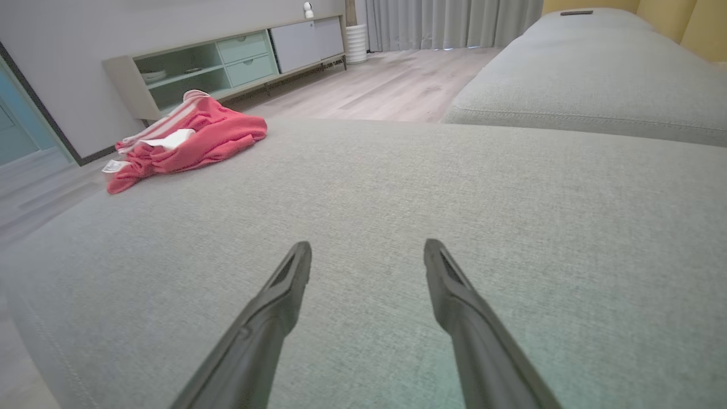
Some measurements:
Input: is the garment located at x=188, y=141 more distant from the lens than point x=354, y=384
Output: Yes
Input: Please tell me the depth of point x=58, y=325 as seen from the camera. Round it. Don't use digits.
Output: Nine inches
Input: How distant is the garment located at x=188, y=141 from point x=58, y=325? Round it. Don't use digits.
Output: Nine inches
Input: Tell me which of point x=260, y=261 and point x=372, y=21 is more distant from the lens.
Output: Point x=372, y=21
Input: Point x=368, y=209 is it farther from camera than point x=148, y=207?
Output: No
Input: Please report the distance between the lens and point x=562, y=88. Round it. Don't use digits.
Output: Twenty inches
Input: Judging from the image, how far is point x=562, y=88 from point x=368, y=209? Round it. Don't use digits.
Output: Twenty-one inches
